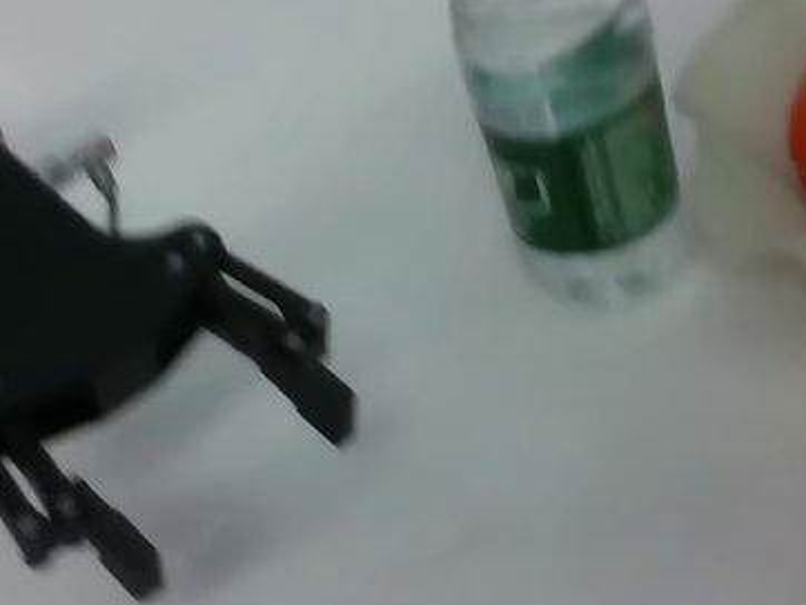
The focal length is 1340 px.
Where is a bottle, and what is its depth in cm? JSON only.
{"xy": [564, 83], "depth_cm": 39.8}
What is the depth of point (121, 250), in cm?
36.6
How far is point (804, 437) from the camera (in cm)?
40.3
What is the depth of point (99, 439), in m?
0.49
